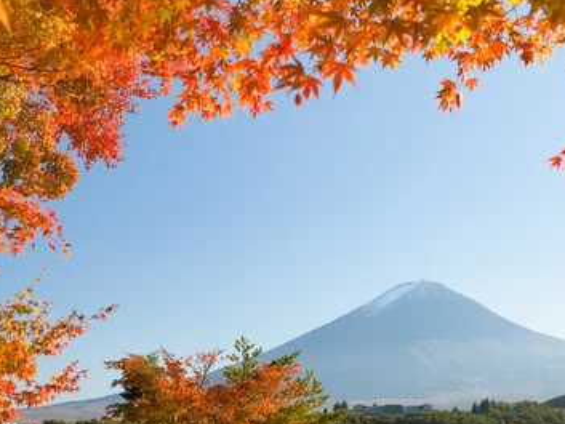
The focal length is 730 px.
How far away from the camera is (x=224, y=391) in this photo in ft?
40.5

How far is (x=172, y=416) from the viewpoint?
40.6ft

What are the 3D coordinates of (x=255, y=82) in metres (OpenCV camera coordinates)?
(-0.14, -0.68, 3.80)

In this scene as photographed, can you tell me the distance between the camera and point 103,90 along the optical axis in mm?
7033

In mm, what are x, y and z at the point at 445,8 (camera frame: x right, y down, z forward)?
(533, -666, 2391)

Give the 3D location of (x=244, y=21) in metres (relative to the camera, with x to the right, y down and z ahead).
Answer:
(-0.18, -0.91, 3.48)

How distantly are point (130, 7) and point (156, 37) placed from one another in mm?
497

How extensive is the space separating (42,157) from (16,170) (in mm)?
335

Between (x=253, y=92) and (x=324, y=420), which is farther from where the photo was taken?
(x=324, y=420)

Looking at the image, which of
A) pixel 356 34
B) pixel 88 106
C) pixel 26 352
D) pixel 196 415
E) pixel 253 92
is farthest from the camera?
pixel 196 415

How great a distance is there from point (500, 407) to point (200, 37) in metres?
60.8

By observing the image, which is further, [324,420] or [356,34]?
[324,420]

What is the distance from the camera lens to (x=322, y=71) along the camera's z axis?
232 centimetres

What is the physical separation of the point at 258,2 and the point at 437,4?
117 cm

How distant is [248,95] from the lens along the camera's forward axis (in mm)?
3910

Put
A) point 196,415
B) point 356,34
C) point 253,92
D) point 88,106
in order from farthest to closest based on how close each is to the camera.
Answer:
1. point 196,415
2. point 88,106
3. point 253,92
4. point 356,34

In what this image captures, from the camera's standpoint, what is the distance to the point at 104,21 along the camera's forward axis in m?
2.90

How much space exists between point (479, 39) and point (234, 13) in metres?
1.35

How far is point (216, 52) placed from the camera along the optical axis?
3.63m

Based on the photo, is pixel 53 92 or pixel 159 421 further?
pixel 159 421

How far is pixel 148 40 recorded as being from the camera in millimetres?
3372

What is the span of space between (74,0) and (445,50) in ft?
5.67

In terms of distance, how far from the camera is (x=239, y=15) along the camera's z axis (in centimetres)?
346
